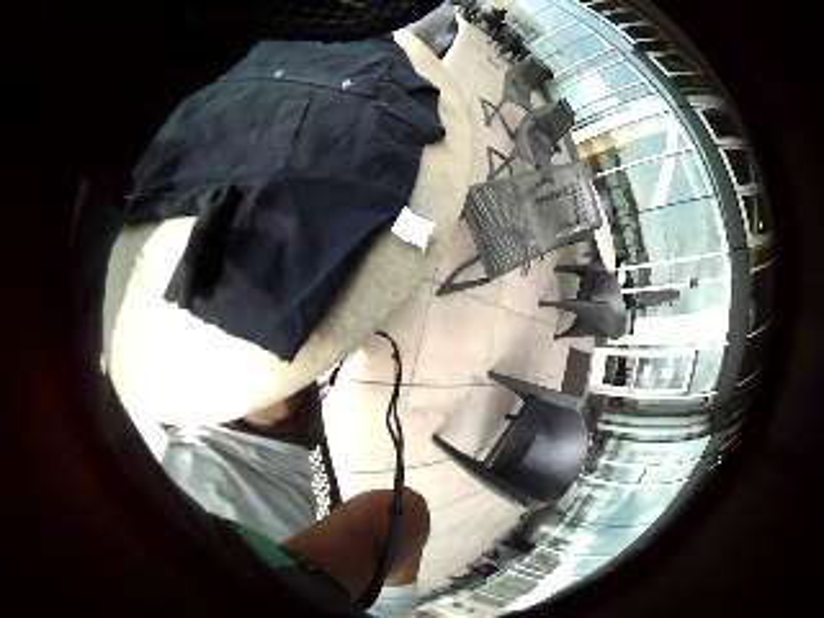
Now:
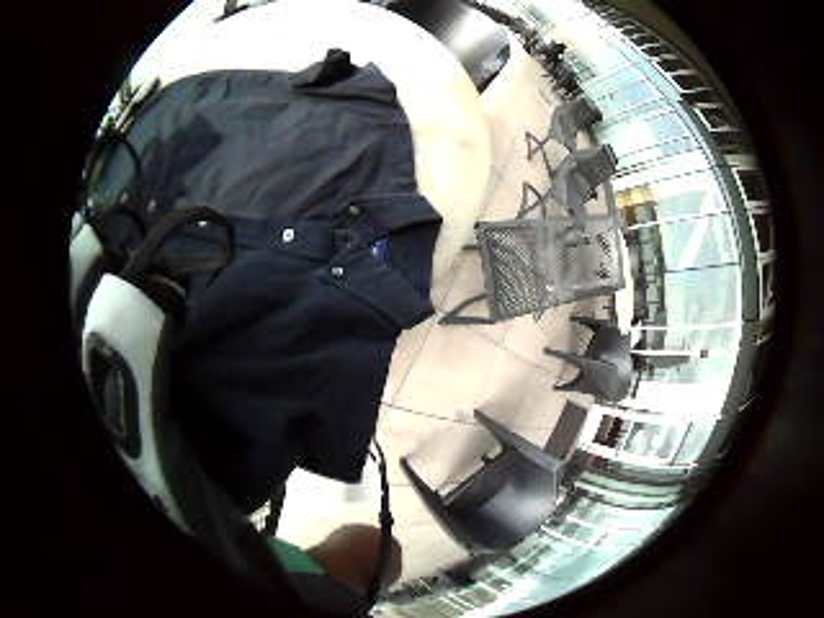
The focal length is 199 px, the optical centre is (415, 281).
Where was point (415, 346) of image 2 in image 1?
[421, 323]
